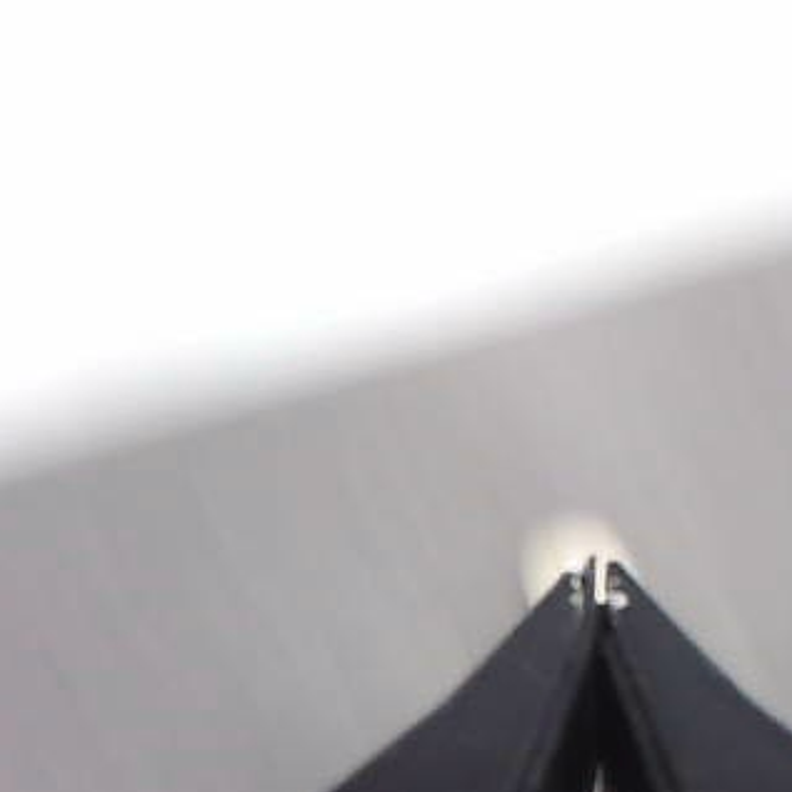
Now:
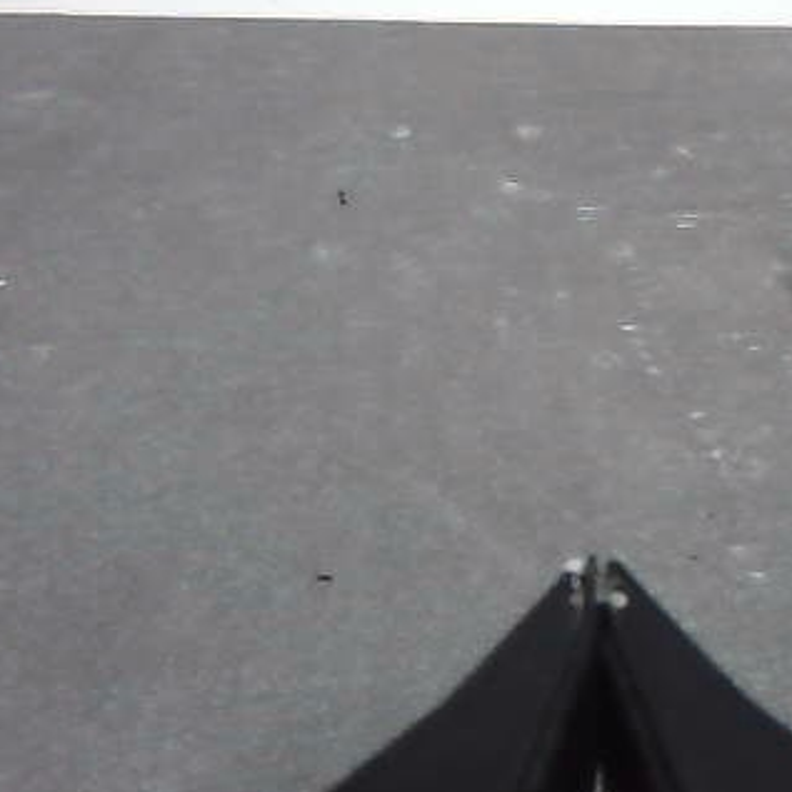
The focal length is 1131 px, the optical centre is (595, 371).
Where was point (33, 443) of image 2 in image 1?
out of view
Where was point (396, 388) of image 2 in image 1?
out of view
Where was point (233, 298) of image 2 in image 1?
out of view
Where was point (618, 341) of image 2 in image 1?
out of view
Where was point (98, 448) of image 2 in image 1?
out of view
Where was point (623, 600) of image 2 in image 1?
on the gripper
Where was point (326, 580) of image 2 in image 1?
out of view
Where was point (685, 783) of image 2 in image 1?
on the gripper
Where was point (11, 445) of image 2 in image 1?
out of view
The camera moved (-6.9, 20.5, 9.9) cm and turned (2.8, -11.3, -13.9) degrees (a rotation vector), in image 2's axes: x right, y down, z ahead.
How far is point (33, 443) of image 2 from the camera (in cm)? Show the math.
Match in image 1: out of view, so can't triangulate
Depth by eye ≈ 34.4 cm
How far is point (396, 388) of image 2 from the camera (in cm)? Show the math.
Match in image 1: out of view, so can't triangulate
Depth by eye ≈ 38.2 cm
